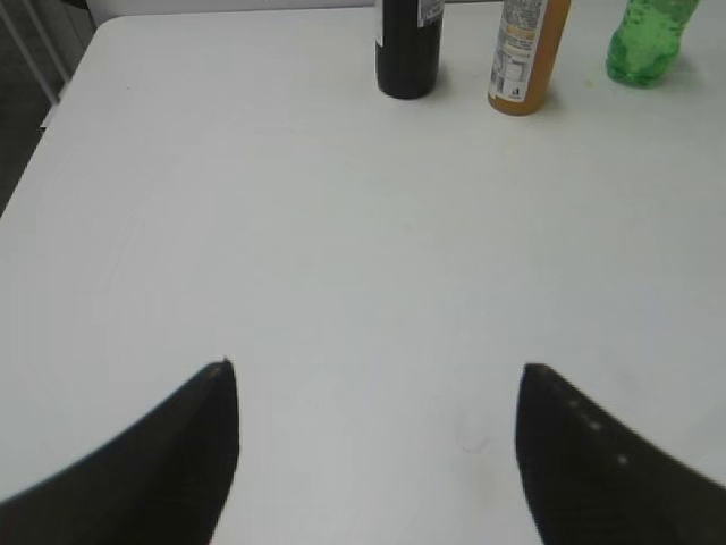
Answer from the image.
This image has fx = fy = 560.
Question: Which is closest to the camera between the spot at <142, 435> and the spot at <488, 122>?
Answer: the spot at <142, 435>

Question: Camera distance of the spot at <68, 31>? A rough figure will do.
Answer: 0.78 metres

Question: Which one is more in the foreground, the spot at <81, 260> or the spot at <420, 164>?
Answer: the spot at <81, 260>

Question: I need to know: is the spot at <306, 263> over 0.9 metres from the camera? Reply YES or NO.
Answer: NO

